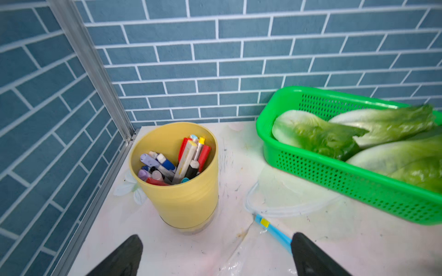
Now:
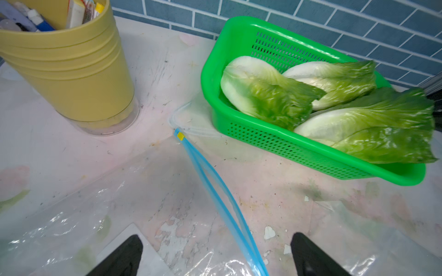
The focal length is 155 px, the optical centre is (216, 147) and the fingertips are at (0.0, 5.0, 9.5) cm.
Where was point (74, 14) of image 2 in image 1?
[190, 152]
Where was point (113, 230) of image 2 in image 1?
out of view
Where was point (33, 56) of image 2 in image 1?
[178, 196]
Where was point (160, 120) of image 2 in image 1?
[237, 207]
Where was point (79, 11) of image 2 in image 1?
[193, 149]
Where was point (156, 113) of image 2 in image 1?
[232, 201]
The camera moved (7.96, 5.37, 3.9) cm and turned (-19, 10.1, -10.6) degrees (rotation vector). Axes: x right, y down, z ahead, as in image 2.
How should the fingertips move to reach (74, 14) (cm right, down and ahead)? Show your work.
Same point in image 1: (190, 152)
Lens distortion: small
Corrected for the turn = (190, 152) rotated by (19, -10.1, 10.6) degrees = (163, 90)
Shift in x = 163 - 74 = 89 px
Pixels from centre = 163 - 216 = -53 px
Depth = (focal length * move right - pixels from centre * move ahead) / shift = (155 * 7.96 - (-53) * 3.9) / 89 = (1233.8 - (-206.7)) / 89 = 1440.5 / 89 = 16.2 cm
Right of the camera ~ -14.7 cm
Down from the camera ~ -13.1 cm
Offset = (right, down, depth) - fingertips = (-14.7, -13.1, 16.2) - (0.0, 5.0, 9.5) = (-14.7, -18.1, 6.7) cm
Is that point where the fingertips would close? no
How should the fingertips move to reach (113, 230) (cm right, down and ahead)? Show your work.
Same point in image 1: out of view, so can't triangulate
Depth by eye ~ 20.7 cm
Right of the camera ~ -13.7 cm
Down from the camera ~ 10.4 cm
Offset = (right, down, depth) - fingertips = (-13.7, 10.4, 20.7) - (0.0, 5.0, 9.5) = (-13.7, 5.4, 11.2) cm
Is that point where the fingertips would close? no
